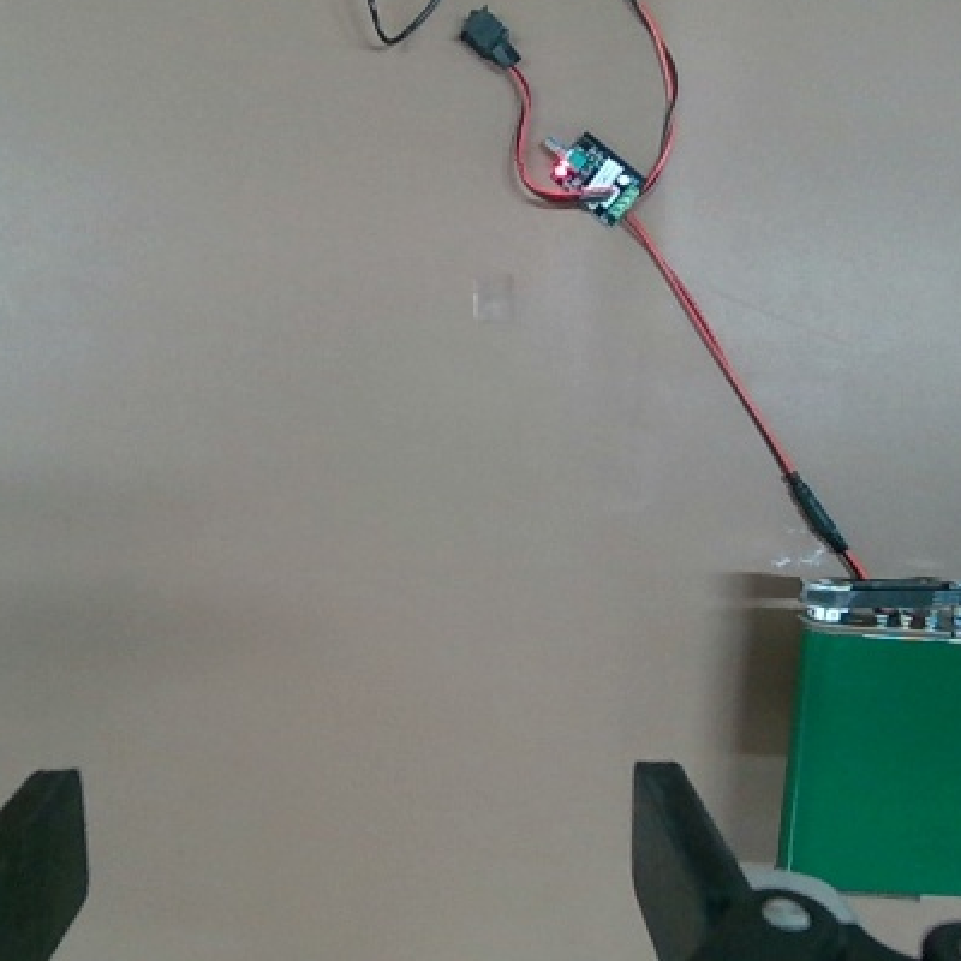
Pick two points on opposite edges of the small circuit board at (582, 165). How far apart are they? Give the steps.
Actual size ≈ 6.3 cm
Edges: (552, 139), (631, 206)
Size in the image = √((631 − 552)² + (206 − 139)²) = 104 px
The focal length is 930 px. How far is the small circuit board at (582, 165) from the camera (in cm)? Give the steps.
Depth = focal length × actual size ÷ size in the image = 930 × 6.3 ÷ 104 = 56.3 cm
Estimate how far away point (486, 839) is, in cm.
59.5
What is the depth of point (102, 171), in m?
0.561
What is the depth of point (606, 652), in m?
0.589
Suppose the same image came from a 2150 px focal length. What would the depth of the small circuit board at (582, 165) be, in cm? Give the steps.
Depth = focal length × actual size ÷ size in the image = 2150 × 6.3 ÷ 104 = 130.2 cm
